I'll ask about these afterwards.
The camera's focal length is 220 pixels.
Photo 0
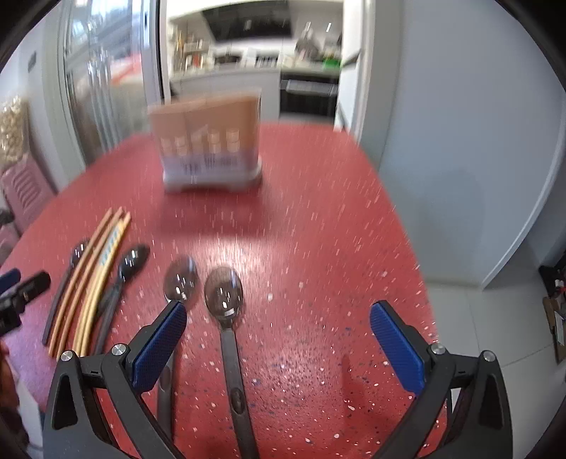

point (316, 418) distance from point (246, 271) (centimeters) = 13.2
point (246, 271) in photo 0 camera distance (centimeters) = 18.7
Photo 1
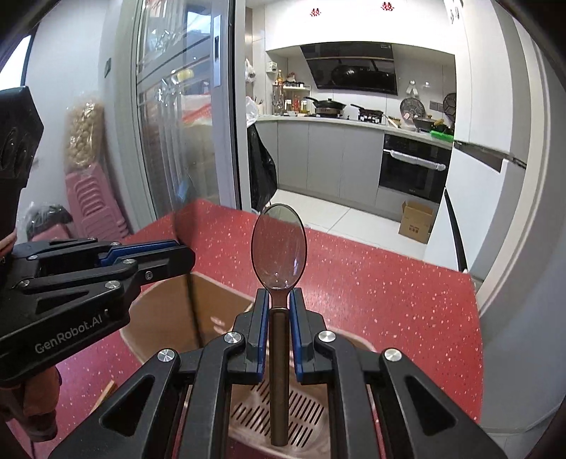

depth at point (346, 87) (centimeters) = 172.5
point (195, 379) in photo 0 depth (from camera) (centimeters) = 11.8
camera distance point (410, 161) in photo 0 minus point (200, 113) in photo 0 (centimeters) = 24.2
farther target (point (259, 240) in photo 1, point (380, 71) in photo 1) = point (380, 71) in photo 1
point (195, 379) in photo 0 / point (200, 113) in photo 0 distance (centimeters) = 26.8
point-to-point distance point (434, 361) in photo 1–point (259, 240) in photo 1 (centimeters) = 27.6
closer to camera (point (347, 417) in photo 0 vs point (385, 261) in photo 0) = point (347, 417) in photo 0
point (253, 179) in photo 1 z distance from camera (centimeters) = 90.4
